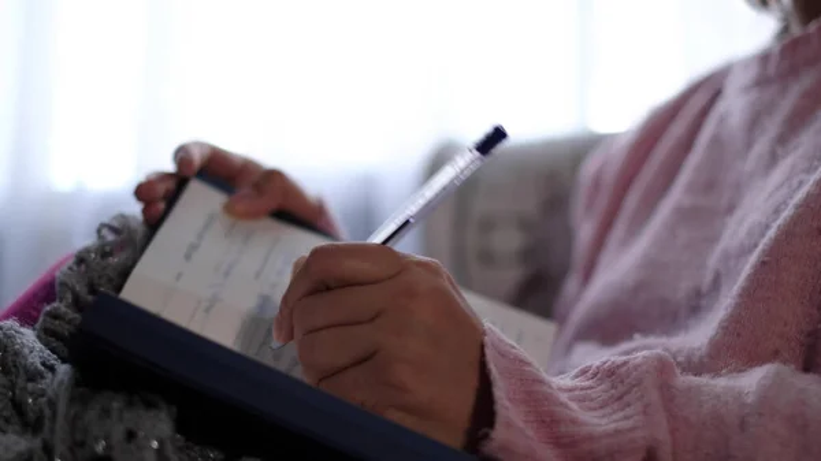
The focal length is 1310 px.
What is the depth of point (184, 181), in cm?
58.2
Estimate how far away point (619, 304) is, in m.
0.613
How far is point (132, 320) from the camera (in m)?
0.394
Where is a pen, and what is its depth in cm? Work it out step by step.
Pixel: (434, 192)
Opposite edges: (272, 342), (502, 129)
Span in pixels = sqrt((502 - 272)**2 + (342 - 129)**2) = 313 px
Physical span ~ 13.0 cm
Distance = focal length * physical span / span in pixels = 1310 * 13.0 / 313 = 54.4 cm
